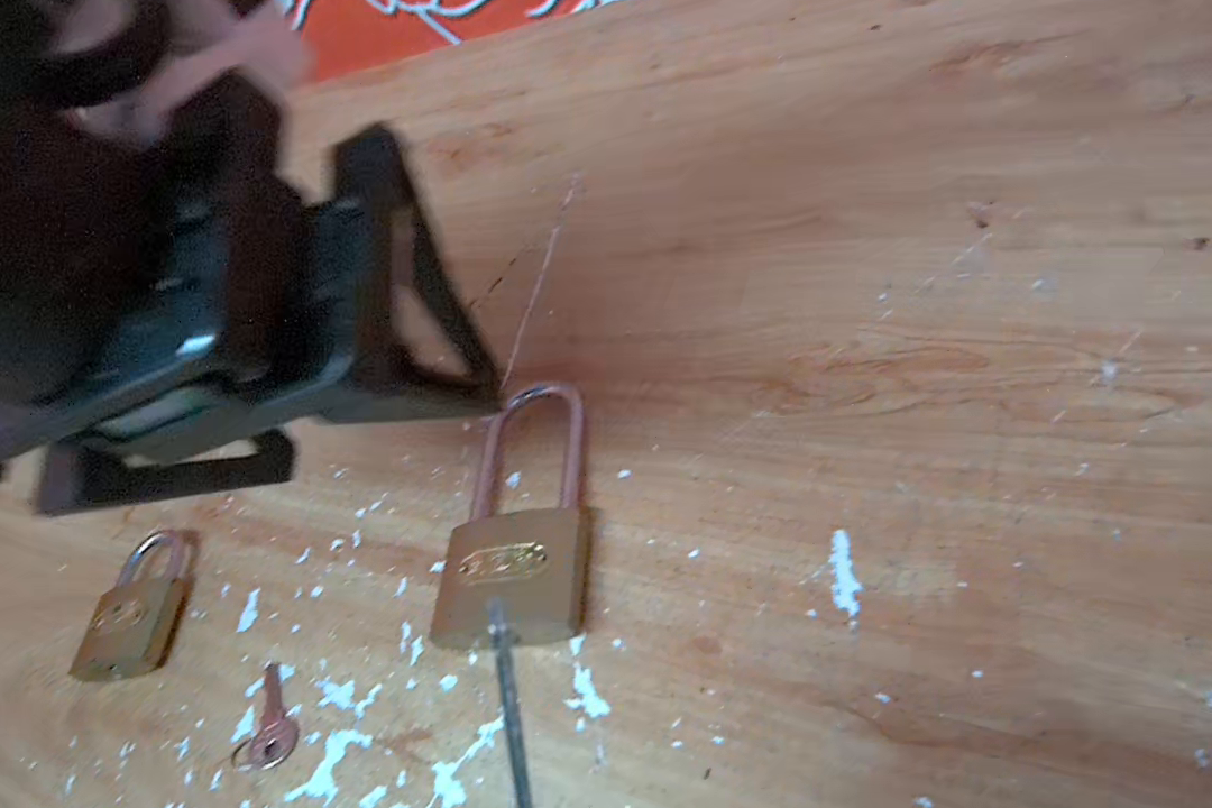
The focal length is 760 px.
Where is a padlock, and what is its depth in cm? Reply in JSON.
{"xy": [125, 644], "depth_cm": 34.7}
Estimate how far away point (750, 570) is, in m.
0.25
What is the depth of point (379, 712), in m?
0.28
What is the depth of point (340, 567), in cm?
33.9
